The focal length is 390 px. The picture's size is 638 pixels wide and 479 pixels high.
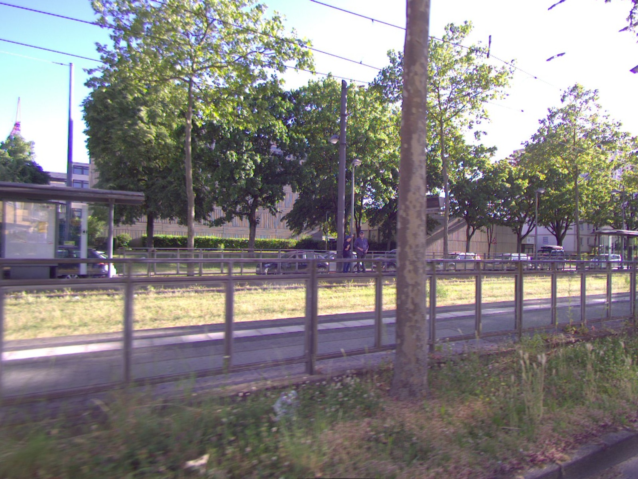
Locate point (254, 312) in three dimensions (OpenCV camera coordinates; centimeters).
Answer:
(-133, 146, 828)

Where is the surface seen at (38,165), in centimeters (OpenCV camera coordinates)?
(-3890, -979, 5698)

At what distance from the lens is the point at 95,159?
115 ft

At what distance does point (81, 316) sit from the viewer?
7.44m

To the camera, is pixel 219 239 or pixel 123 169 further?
pixel 219 239

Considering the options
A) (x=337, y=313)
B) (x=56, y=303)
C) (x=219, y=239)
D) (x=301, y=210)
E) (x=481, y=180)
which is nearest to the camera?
(x=337, y=313)

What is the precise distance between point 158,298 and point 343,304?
4557mm

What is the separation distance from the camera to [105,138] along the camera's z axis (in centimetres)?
3491

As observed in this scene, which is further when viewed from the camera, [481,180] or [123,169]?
[481,180]

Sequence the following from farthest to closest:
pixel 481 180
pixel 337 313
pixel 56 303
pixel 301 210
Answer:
pixel 301 210 → pixel 481 180 → pixel 56 303 → pixel 337 313

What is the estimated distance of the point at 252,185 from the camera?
97.8 feet

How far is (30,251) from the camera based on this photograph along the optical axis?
12060 mm

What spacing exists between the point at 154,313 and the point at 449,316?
18.2ft

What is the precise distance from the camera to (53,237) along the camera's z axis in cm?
1232

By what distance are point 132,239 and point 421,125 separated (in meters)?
47.0

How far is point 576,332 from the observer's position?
522cm

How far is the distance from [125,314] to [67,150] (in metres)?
23.1

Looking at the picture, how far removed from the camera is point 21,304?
28.6 ft

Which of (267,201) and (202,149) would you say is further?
(267,201)

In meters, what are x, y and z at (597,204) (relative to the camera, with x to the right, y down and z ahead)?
(38.58, -4.67, 52.34)

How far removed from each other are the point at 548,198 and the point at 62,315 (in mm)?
43951

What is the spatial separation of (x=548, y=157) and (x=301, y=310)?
2455 cm

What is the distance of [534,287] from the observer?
1340cm
